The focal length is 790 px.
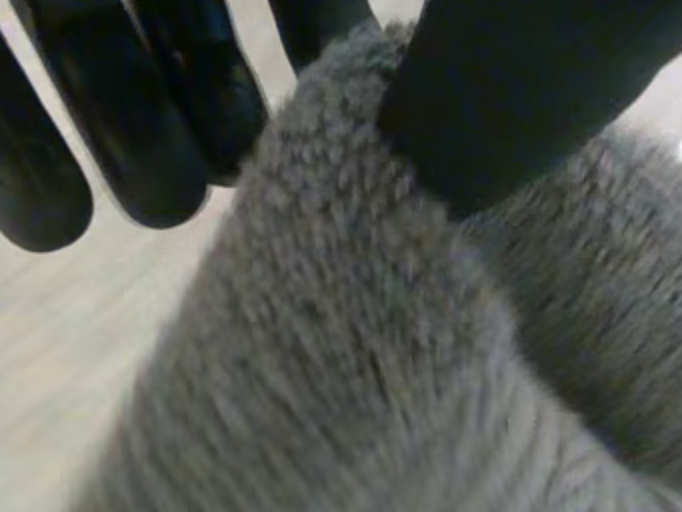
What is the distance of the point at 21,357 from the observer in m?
0.485

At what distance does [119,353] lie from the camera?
0.507m

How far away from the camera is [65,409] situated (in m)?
0.491

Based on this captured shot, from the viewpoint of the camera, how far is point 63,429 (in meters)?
0.489

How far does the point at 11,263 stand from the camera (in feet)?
1.601

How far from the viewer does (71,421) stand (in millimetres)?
492
